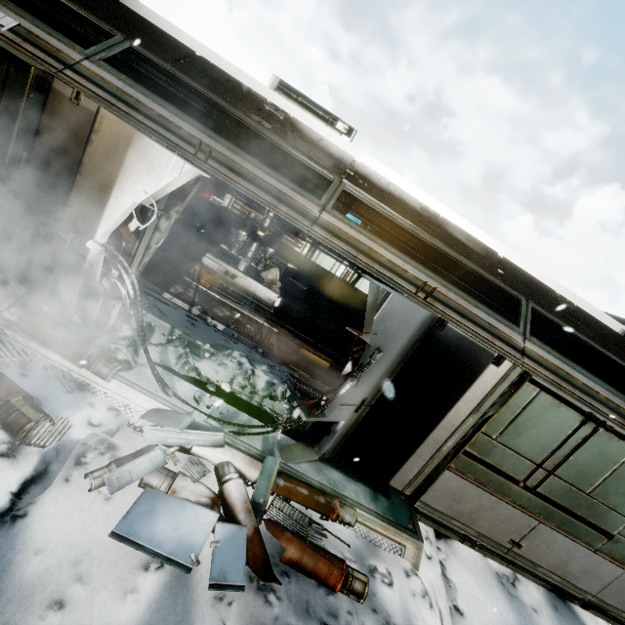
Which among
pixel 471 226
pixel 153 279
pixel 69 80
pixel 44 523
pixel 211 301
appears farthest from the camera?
pixel 211 301

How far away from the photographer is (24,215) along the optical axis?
13.9 feet

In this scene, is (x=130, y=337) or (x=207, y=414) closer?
(x=207, y=414)

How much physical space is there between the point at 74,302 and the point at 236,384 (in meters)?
2.54

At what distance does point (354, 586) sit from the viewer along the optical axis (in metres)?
3.26

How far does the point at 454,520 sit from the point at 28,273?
292 inches

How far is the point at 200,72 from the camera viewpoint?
5625 mm

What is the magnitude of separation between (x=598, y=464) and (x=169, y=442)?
5.94m

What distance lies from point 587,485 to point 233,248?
10383 millimetres

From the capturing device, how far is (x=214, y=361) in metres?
5.20

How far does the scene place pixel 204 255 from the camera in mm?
10570

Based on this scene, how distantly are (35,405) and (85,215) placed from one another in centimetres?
217

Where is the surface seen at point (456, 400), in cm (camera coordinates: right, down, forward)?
(211, 130, 458)

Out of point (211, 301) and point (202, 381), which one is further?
point (211, 301)

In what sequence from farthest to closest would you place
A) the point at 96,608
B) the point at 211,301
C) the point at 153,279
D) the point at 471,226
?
1. the point at 211,301
2. the point at 153,279
3. the point at 471,226
4. the point at 96,608

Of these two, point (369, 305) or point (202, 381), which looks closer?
point (369, 305)

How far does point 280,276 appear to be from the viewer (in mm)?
11984

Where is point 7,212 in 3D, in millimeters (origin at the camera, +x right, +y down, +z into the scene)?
(-4120, -1351, 4219)

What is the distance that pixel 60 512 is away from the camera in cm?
280

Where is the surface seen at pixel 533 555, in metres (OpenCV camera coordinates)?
(3.62, 3.97, 5.11)

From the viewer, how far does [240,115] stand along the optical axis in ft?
15.0

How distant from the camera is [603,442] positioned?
14.7 ft

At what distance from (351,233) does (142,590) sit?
14.3ft
